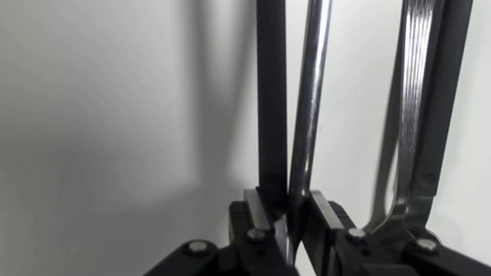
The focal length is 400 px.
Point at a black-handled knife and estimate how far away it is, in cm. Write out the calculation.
Pixel: (272, 80)
Opposite edges: (257, 91), (286, 90)
Size in the image = sqrt((286 - 257)^2 + (91 - 90)^2) = 29 px
Real size ≈ 1.1 cm
Distance from the camera = focal length * real size / size in the image = 400 * 1.1 / 29 = 15.2 cm
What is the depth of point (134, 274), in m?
0.229
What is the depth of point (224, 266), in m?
0.122
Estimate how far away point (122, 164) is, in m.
0.203
